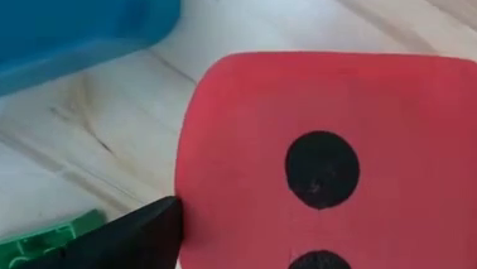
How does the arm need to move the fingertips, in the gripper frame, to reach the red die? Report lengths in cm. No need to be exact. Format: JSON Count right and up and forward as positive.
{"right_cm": 0, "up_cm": 1, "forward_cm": -1}

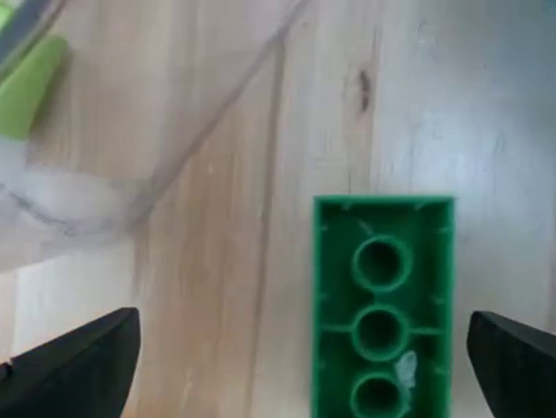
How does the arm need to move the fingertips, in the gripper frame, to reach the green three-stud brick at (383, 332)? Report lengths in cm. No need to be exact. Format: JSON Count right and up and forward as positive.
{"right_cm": 2, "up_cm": 0, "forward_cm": 0}

